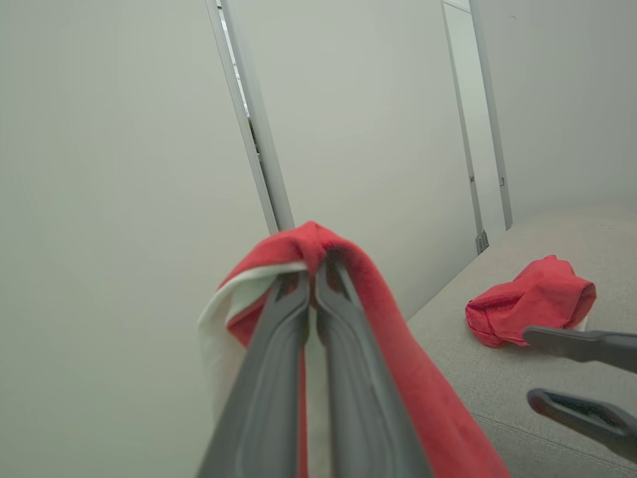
(1) In terms of distance from the camera, does point column 556, row 309 exceed point column 85, row 280?
Solution: No
(2) Distance of point column 106, row 87 from the lens? Reply in plain English.
Solution: Point column 106, row 87 appears at a camera distance of 51.5cm.
(3) how far is it point column 366, row 223 to point column 438, row 356
Reply in plain English.
Solution: From point column 366, row 223 to point column 438, row 356 it is 47.0cm.
(4) What's the camera's distance to point column 438, row 356? Reply in plain English.
Solution: Point column 438, row 356 has a depth from the camera of 54.1cm.
